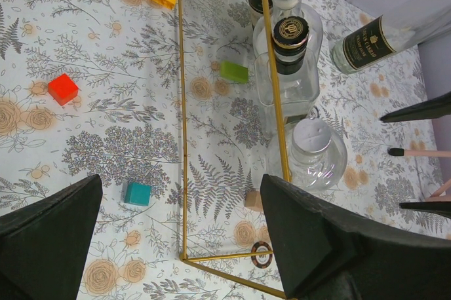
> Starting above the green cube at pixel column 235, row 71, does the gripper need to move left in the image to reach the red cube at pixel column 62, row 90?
yes
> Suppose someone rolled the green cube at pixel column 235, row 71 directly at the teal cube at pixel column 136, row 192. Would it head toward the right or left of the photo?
left
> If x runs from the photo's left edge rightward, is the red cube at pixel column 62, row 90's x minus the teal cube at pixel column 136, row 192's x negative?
yes
